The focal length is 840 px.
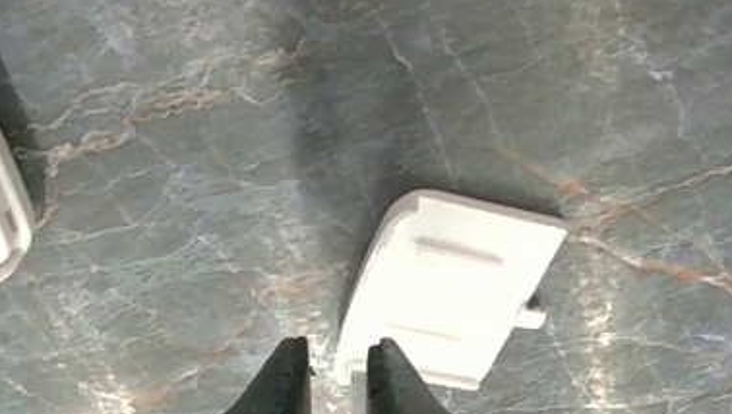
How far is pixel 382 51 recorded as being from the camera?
0.136m

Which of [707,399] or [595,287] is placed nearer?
[595,287]

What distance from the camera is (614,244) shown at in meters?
0.162

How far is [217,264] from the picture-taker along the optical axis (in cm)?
16.5

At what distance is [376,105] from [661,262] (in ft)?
0.218

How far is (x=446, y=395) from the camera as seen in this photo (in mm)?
190

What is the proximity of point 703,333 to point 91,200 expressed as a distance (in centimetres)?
12.8

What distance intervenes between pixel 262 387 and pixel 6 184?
6.0 centimetres

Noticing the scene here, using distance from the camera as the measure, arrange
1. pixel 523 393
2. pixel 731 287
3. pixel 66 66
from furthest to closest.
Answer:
pixel 523 393
pixel 731 287
pixel 66 66

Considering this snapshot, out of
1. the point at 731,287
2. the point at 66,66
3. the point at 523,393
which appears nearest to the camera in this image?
the point at 66,66

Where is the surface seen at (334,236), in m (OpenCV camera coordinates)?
(-0.006, 0.006, 0.161)

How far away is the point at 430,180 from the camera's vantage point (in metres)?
0.153

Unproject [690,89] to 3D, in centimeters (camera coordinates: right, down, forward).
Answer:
(5.4, -1.9, 14.1)

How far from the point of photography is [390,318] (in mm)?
171

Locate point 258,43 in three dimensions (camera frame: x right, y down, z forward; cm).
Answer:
(-1.7, -2.6, 13.5)

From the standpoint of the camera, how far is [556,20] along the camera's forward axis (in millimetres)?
133

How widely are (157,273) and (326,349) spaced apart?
0.040 m

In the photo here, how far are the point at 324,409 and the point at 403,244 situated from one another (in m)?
0.055

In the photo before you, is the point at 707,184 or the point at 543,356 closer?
the point at 707,184

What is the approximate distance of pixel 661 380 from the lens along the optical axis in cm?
18.6

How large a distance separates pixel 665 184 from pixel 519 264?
0.098 feet

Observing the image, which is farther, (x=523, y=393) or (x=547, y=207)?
(x=523, y=393)

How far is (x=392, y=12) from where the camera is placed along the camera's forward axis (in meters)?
0.132
